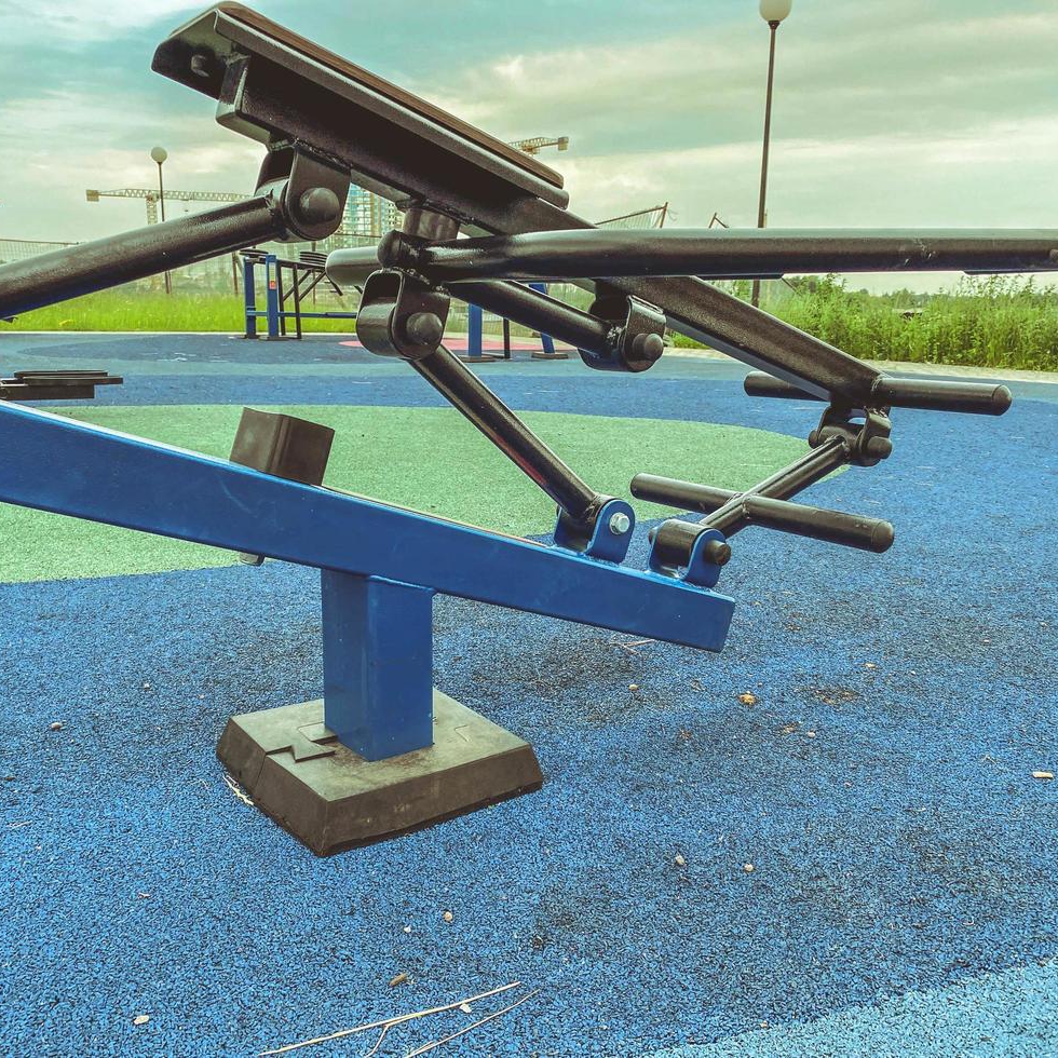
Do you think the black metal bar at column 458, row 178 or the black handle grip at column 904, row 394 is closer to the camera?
the black metal bar
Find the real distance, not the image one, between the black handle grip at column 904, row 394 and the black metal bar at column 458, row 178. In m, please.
around 0.75 m
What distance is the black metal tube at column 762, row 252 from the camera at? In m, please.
around 1.12 m
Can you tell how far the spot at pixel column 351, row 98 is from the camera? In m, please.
around 1.16 m
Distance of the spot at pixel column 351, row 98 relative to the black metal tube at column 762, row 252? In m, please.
around 0.41 m
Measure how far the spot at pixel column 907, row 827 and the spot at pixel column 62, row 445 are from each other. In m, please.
around 0.98 m
